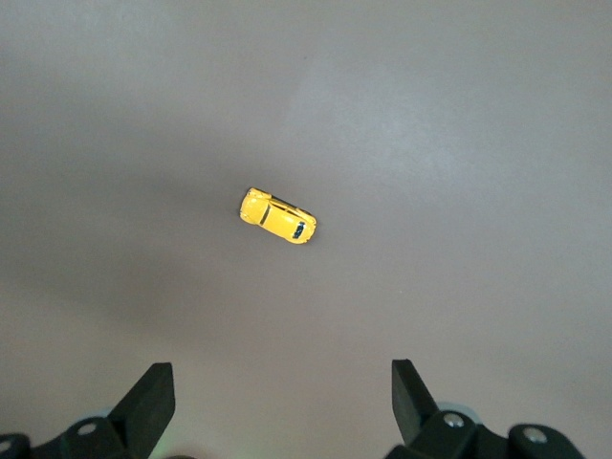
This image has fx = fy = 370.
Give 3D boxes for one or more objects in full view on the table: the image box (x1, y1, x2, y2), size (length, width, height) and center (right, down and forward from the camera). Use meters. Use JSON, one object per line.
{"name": "yellow toy car", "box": [240, 187, 317, 244], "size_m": [0.102, 0.045, 0.039], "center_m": [-0.037, -0.018, 0.508]}

